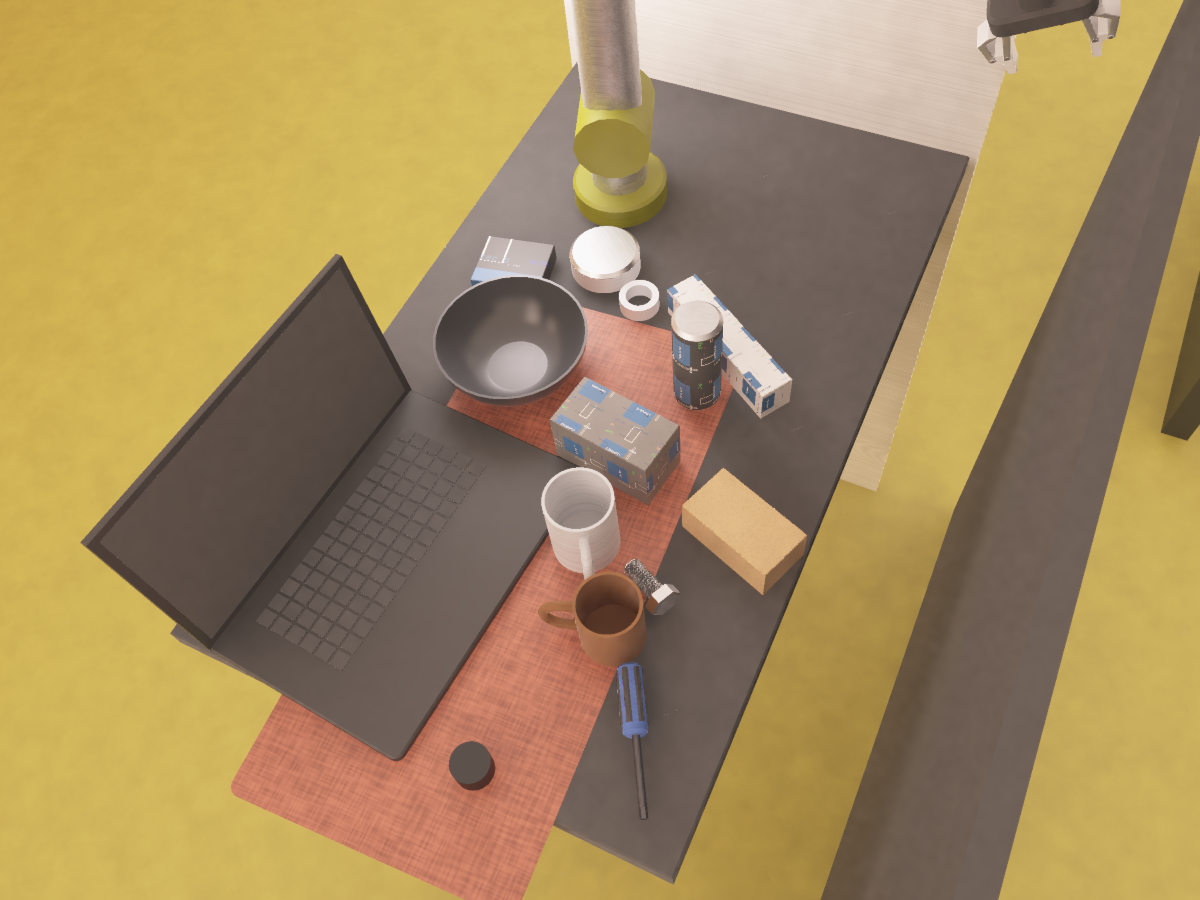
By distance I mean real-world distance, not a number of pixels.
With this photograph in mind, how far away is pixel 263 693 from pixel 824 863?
1060 millimetres

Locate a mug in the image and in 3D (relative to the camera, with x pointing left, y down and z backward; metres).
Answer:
[581, 509], at (0.019, 0.063, -1.078)

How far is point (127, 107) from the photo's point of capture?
287.6 cm

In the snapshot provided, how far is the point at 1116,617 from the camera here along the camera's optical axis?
1882 millimetres

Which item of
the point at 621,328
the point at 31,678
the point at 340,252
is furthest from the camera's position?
the point at 340,252

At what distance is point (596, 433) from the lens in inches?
41.51

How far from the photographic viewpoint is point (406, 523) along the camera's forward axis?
42.80 inches

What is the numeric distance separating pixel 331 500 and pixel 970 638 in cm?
65.9

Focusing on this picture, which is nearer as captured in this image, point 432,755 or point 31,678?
point 432,755

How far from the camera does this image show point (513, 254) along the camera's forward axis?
1.256 metres

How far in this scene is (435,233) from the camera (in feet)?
8.290

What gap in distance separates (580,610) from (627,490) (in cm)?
15.8

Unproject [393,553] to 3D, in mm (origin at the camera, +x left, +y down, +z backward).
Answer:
(215, 108, -1069)

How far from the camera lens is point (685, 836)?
0.912m

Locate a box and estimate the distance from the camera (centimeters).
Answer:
(743, 530), 101.3 centimeters

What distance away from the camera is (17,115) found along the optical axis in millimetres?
2896

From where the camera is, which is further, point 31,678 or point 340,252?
point 340,252

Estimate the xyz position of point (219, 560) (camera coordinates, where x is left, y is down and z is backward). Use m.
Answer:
(0.370, 0.108, -0.998)

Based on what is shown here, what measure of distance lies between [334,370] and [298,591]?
23.0 centimetres
